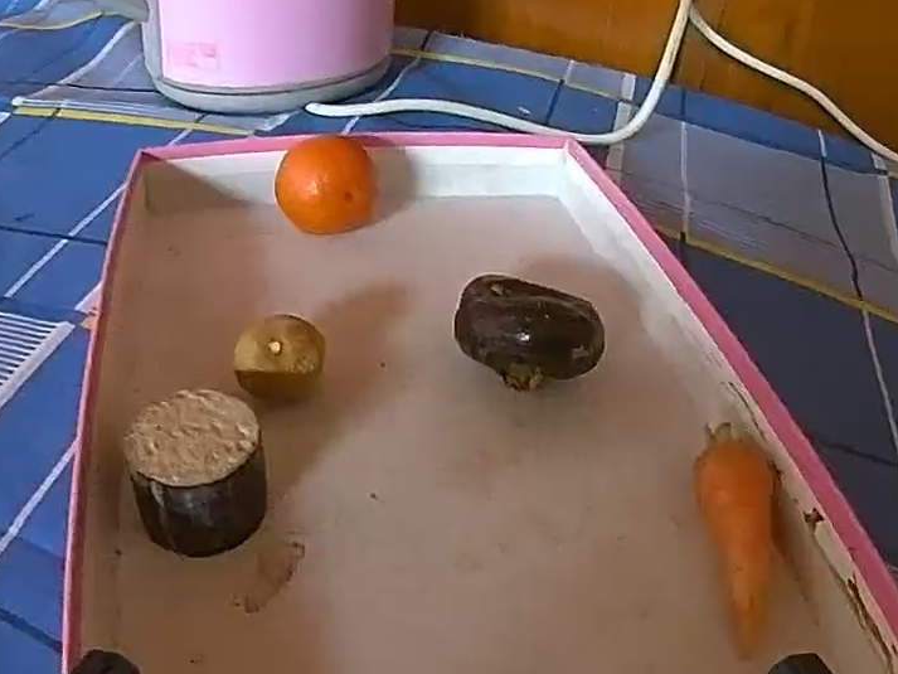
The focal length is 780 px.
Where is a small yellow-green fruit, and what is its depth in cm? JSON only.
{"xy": [278, 355], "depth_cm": 21.4}
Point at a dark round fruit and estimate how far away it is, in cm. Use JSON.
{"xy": [527, 328], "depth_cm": 22.3}
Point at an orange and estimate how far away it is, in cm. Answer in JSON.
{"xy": [326, 184], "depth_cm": 27.3}
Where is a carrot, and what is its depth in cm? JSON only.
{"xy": [742, 525], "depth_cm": 19.8}
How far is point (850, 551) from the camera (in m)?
0.182
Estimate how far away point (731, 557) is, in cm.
19.6
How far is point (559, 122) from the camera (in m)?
0.409
